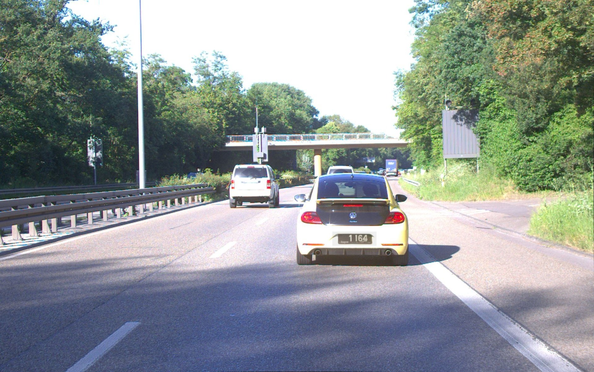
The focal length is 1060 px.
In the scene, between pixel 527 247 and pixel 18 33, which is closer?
pixel 527 247

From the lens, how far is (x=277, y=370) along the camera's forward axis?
8.35 m

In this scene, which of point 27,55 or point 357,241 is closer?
point 357,241

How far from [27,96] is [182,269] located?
6387 cm

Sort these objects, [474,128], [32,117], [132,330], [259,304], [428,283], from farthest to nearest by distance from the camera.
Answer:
[32,117] > [474,128] > [428,283] > [259,304] > [132,330]

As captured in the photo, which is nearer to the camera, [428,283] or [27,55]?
[428,283]

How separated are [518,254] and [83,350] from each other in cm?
1222

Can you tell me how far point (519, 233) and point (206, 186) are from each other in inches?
1084

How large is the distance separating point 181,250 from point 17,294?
7.25 metres

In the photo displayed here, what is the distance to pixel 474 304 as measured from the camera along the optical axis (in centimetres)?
1255

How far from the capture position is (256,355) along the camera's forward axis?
8966 mm

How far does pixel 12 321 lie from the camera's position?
1087 cm

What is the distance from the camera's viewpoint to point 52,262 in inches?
707

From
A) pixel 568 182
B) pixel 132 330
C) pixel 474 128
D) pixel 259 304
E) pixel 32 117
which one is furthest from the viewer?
pixel 32 117

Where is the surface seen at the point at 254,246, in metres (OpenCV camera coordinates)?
(-0.83, 1.30, 21.57)

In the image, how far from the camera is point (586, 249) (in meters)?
20.1

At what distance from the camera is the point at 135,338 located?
9842mm

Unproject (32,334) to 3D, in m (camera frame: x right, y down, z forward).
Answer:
(-2.49, 1.43, 10.04)

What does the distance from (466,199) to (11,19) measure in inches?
1514

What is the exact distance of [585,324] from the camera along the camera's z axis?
35.7ft

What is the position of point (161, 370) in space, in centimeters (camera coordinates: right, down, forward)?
(-104, 145, 824)

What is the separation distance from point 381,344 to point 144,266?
27.5 feet

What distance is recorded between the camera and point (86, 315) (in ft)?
37.3
